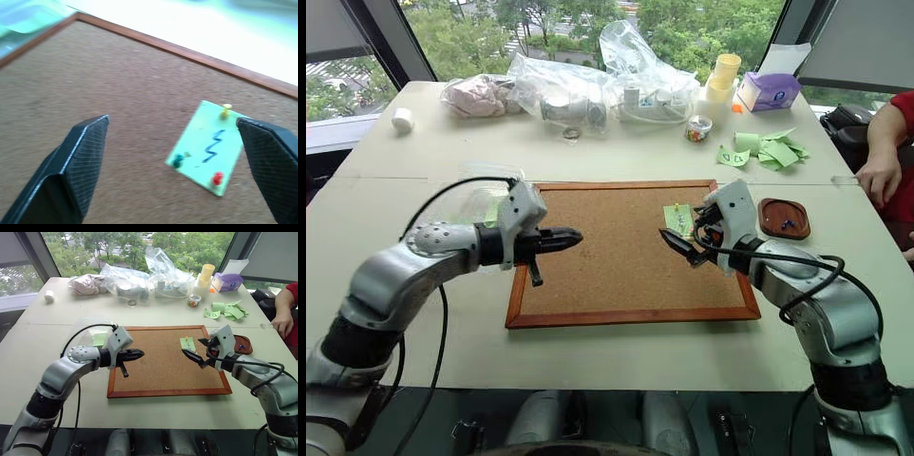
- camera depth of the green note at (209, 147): 16.3 cm
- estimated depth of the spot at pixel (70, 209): 6.5 cm
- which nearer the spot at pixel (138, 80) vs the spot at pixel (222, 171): The spot at pixel (222, 171)
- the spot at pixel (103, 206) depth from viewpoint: 14.2 cm
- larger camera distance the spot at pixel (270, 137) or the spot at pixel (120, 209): The spot at pixel (120, 209)
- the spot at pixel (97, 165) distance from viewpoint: 8.2 cm
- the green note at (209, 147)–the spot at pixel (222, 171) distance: 2.3 cm
